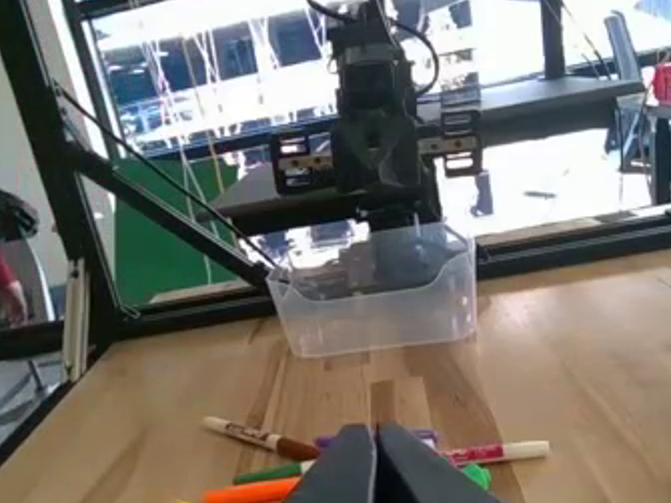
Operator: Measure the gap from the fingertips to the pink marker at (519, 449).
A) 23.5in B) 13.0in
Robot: B) 13.0in
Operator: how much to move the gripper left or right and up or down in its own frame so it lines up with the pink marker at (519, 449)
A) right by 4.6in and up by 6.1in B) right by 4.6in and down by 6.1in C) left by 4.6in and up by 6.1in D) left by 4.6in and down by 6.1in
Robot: B) right by 4.6in and down by 6.1in
